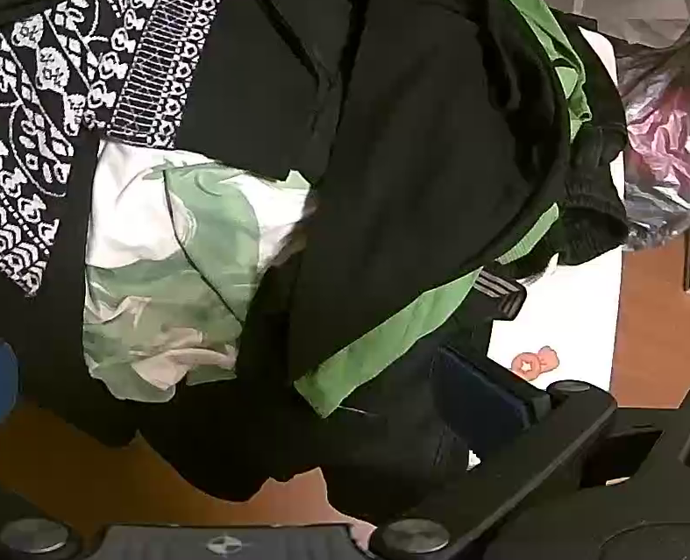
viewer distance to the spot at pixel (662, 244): 1107 mm
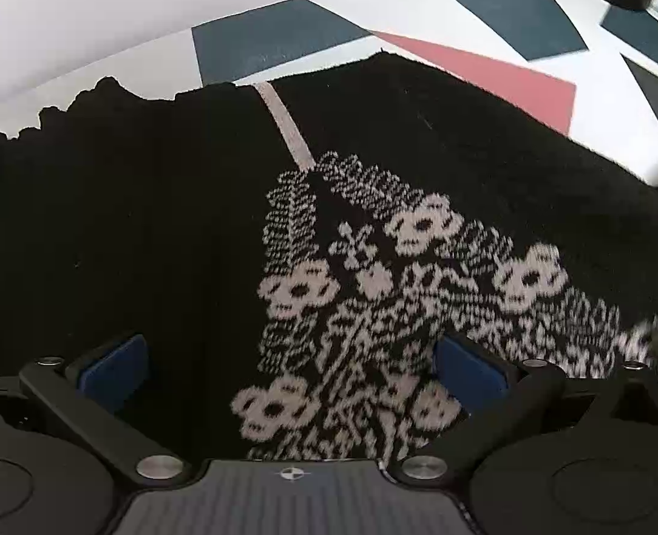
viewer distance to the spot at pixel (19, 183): 178 mm
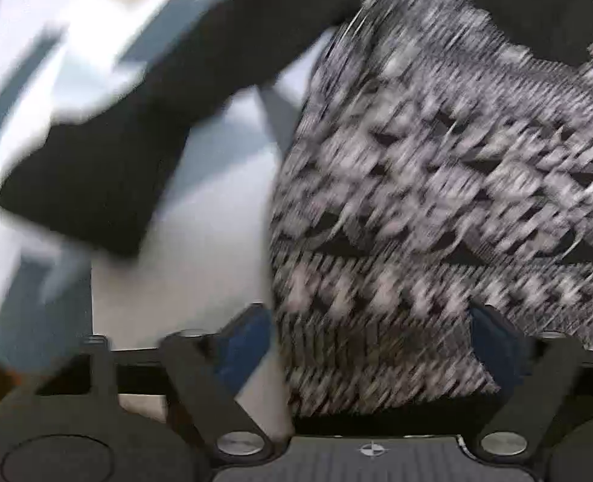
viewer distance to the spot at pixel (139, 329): 208 mm
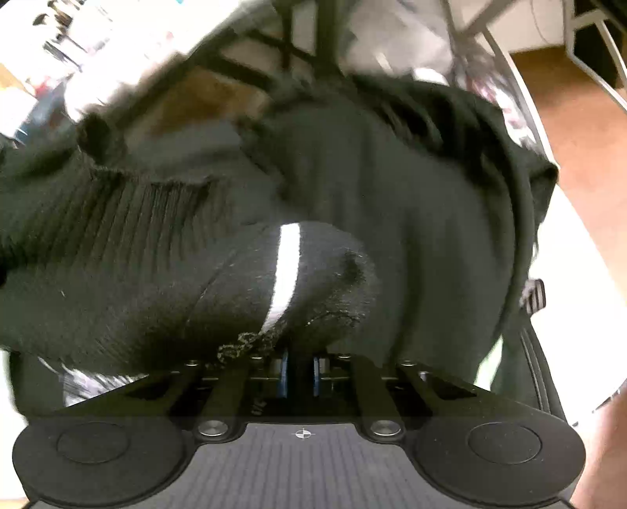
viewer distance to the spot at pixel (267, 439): 53 mm
